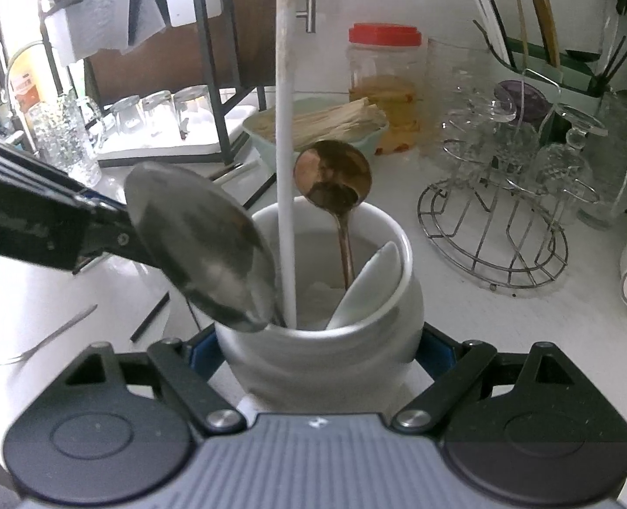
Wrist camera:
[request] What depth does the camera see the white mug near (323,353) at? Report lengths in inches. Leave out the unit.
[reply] 3.3
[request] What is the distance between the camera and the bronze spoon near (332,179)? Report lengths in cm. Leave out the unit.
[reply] 10.6
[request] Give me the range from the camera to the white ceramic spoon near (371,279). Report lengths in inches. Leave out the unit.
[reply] 3.4
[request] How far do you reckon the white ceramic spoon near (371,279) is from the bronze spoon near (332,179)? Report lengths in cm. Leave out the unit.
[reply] 3.9
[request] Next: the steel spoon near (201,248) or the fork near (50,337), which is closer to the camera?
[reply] steel spoon
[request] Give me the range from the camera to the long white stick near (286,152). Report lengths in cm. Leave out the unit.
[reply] 10.1
